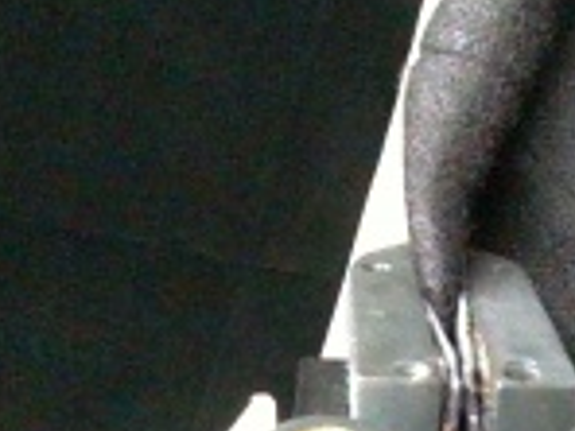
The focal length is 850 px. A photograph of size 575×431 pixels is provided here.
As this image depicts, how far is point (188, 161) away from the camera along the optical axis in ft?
4.268

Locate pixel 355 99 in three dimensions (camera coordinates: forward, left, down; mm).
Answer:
(1402, -115, -191)

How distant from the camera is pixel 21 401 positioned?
1.272 metres

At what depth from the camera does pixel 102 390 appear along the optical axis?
1324mm

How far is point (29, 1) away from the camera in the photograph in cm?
116.1

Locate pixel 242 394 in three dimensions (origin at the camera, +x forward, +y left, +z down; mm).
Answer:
(1432, 73, 304)

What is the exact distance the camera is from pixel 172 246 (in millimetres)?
1320

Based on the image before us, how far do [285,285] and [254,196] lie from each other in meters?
0.168

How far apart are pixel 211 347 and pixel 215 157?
31.3 cm

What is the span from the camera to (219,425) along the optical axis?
142.5 centimetres

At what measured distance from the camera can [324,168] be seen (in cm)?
140.6

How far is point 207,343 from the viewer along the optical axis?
138.4 centimetres

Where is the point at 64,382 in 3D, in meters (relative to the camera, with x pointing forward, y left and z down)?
(1.294, 0.334, 0.253)

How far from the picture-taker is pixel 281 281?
1.415 metres

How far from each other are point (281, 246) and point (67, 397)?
0.408 metres
